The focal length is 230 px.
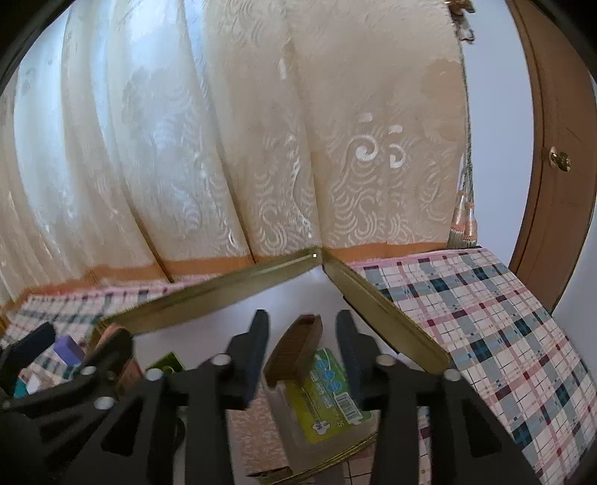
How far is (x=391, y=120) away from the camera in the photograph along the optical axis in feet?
0.667

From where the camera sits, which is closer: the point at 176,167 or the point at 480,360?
the point at 480,360

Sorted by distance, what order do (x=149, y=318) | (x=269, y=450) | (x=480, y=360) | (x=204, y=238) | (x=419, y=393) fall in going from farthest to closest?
(x=204, y=238), (x=149, y=318), (x=480, y=360), (x=269, y=450), (x=419, y=393)

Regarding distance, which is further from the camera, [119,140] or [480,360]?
[119,140]

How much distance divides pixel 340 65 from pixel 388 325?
0.257m

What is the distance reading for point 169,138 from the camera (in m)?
0.198

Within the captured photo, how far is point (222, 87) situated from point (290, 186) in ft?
0.464

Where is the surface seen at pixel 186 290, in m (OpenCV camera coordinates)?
(-0.123, 0.035, 0.222)

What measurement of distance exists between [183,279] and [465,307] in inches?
15.37

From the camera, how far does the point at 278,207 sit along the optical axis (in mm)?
267

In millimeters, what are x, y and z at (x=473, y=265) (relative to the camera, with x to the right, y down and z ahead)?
(264, 12, 279)

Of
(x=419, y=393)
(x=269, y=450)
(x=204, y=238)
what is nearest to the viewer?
(x=419, y=393)

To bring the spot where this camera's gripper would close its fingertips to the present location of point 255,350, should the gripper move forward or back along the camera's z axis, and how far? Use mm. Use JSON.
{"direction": "back", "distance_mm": 46}

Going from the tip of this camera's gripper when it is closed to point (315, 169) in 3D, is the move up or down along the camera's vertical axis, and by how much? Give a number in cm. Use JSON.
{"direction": "up", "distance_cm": 13.3}

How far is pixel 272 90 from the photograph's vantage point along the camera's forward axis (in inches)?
7.42

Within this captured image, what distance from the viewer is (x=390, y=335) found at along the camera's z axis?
18.8 centimetres

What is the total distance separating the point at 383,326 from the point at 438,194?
7.78 inches

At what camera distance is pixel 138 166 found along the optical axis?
22.0 cm

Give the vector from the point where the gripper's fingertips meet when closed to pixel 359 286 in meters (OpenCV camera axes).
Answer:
(0.055, -0.008, 0.087)

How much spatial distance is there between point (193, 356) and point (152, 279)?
184mm

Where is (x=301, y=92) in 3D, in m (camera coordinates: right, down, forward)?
(0.000, -0.167, 0.189)

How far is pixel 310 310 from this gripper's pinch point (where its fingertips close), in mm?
112

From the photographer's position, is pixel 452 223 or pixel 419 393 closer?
pixel 419 393

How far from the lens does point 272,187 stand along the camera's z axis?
25.3 centimetres

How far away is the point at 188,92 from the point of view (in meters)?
0.173

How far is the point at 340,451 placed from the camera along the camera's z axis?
0.093 m

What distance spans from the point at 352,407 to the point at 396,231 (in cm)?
23.9
